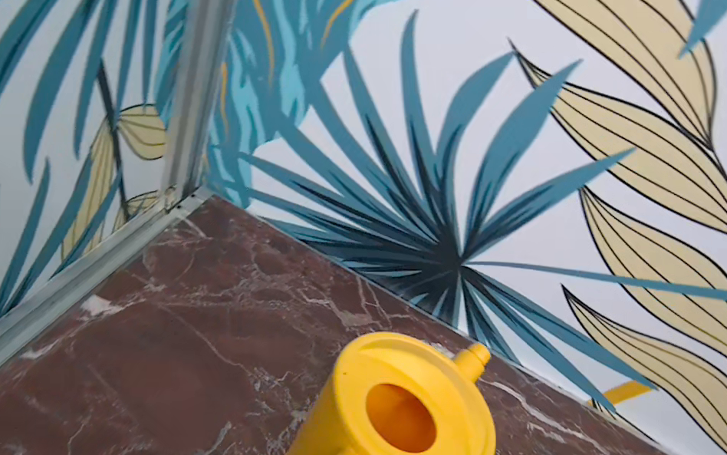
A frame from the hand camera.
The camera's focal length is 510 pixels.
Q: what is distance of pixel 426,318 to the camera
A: Approximately 54.9 centimeters
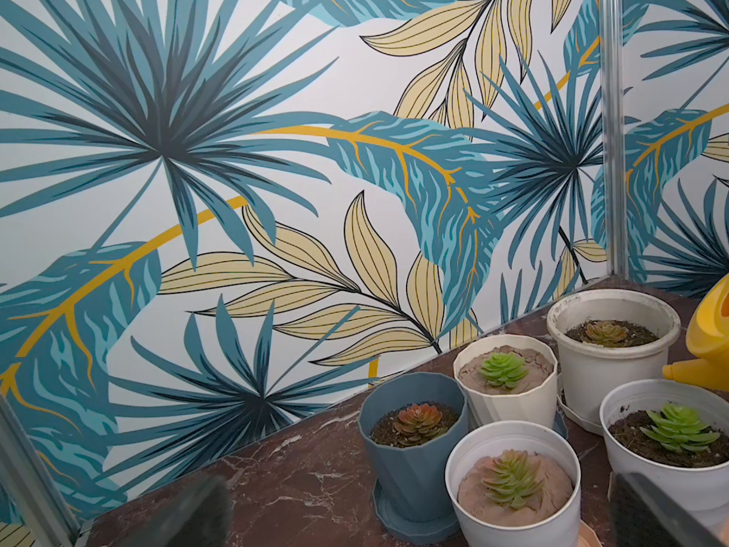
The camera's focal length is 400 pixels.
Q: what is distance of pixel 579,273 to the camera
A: Approximately 95.1 centimeters
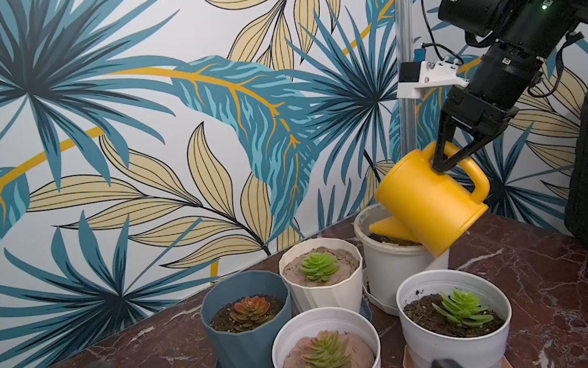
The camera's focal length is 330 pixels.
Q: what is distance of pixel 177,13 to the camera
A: Approximately 63.8 centimeters
